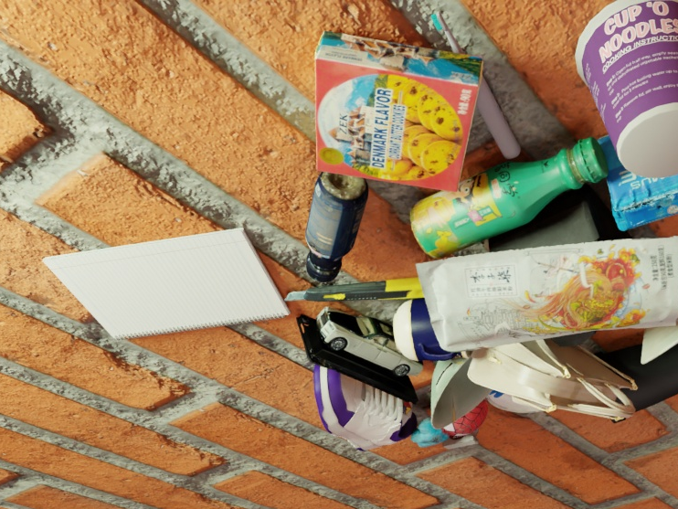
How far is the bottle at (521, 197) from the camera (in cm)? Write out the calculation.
Edges: (415, 237), (604, 153)
True size across the line of sight ~ 21.5 cm
Size in the image = sqrt((604 - 415)**2 + (237 - 153)**2) = 207 px
Focal length ~ 840 px
Distance from the camera = focal length * true size / size in the image = 840 * 21.5 / 207 = 87.2 cm
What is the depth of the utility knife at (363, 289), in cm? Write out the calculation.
Edges: (284, 299), (421, 287)
True size across the line of sight ~ 17.3 cm
Size in the image = sqrt((421 - 284)**2 + (299 - 287)**2) = 138 px
Distance from the camera = focal length * true size / size in the image = 840 * 17.3 / 138 = 105.3 cm
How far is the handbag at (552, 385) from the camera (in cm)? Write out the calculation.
Edges: (468, 366), (635, 408)
True size across the line of sight ~ 22.2 cm
Size in the image = sqrt((635 - 468)**2 + (408 - 366)**2) = 172 px
Distance from the camera = focal length * true size / size in the image = 840 * 22.2 / 172 = 108.4 cm
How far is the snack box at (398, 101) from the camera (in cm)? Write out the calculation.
Edges: (315, 100), (471, 125)
True size across the line of sight ~ 14.7 cm
Size in the image = sqrt((471 - 315)**2 + (125 - 100)**2) = 158 px
Distance from the camera = focal length * true size / size in the image = 840 * 14.7 / 158 = 78.2 cm
